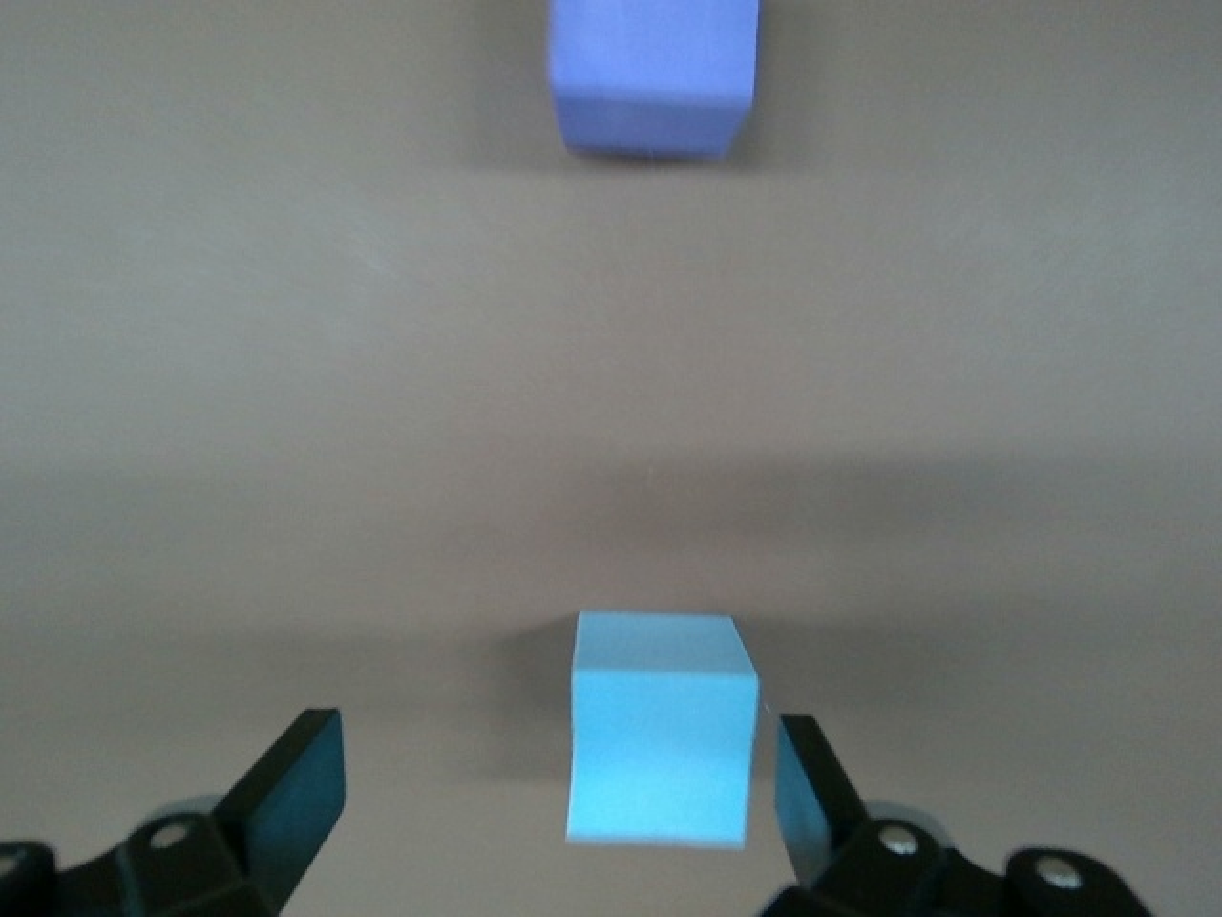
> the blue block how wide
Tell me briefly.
The real-world width of the blue block is close to 60 millimetres.
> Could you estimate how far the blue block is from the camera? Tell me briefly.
The range from the camera to the blue block is 239 millimetres.
